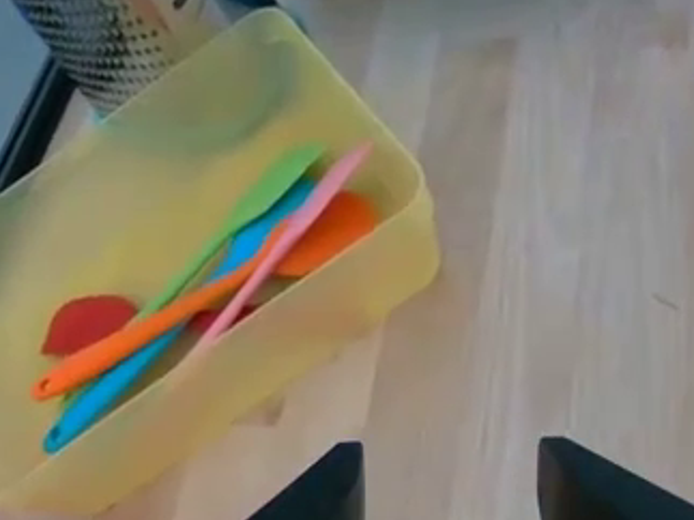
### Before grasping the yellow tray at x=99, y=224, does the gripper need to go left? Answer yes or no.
Yes.

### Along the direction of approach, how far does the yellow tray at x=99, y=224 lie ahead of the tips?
The yellow tray at x=99, y=224: 0.335 m.

